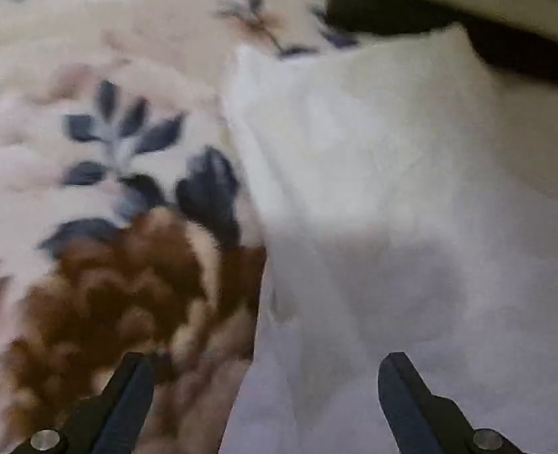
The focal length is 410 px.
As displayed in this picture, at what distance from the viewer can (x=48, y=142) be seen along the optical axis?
8.16 inches

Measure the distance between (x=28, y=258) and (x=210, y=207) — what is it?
99 millimetres

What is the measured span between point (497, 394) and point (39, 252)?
0.245m

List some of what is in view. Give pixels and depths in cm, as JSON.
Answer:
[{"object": "white garment", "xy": [460, 263], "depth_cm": 19.9}]

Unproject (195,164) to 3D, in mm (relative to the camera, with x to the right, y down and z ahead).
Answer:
(-44, -33, 208)

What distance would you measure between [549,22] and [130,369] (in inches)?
11.74

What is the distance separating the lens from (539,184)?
221 millimetres

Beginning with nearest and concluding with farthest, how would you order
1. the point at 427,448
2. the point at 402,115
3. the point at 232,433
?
the point at 427,448 → the point at 232,433 → the point at 402,115

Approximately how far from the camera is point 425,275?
19.5 centimetres

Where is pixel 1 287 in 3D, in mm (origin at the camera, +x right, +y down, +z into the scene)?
(-142, 30, 172)

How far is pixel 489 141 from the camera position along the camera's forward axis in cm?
22.9

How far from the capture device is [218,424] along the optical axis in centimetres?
16.1

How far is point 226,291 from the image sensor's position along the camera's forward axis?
0.603 ft

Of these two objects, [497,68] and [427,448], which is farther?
[497,68]

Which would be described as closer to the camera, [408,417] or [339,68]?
[408,417]

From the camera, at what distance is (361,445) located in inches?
6.42

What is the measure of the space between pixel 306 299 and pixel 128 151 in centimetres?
12.2

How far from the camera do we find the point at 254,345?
177mm
